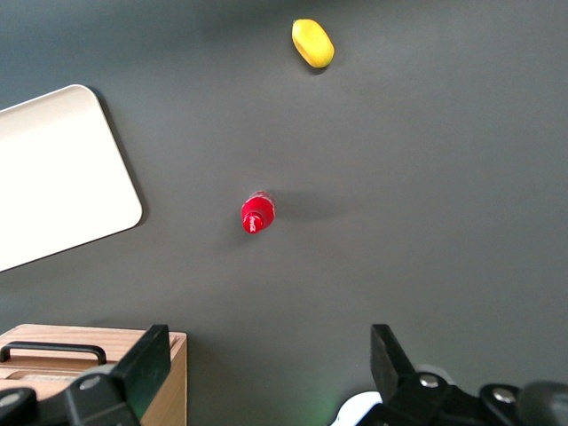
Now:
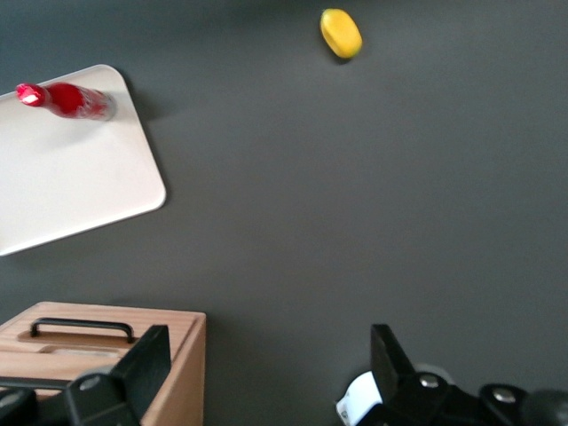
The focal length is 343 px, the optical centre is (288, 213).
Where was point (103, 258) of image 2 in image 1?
[81, 279]
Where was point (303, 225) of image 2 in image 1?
[284, 240]
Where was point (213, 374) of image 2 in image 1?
[197, 398]
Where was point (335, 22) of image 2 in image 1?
[306, 32]
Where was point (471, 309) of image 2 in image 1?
[467, 324]
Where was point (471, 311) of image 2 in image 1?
[467, 327]
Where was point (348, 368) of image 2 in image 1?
[338, 389]
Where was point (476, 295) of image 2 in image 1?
[471, 309]
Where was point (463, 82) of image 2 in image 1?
[443, 87]
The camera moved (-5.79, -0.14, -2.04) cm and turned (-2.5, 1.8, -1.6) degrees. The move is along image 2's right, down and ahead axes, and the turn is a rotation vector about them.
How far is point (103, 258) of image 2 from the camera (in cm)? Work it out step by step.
Match in image 1: (81, 279)
Lens distortion: small
Without the rotation = (81, 279) rotated by (2.5, -1.8, 1.6) degrees = (66, 259)
Shift in x = 66 - 103 = -37 px
Pixels from centre = 66 - 288 = -222 px
Depth = (focal length * move right - pixels from centre * move ahead) / shift = (343 * (-5.79) - (-222) * (-2.04)) / (-37) = (-1985.97 - 452.88) / (-37) = -2438.85 / (-37) = 65.9 cm
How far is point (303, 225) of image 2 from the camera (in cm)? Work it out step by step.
Match in image 1: (284, 240)
Lens distortion: small
Without the rotation = (284, 240) rotated by (2.5, -1.8, 1.6) degrees = (273, 225)
Shift in x = 273 - 303 = -30 px
Pixels from centre = 273 - 288 = -15 px
Depth = (focal length * move right - pixels from centre * move ahead) / shift = (343 * (-5.79) - (-15) * (-2.04)) / (-30) = (-1985.97 - 30.6) / (-30) = -2016.57 / (-30) = 67.2 cm
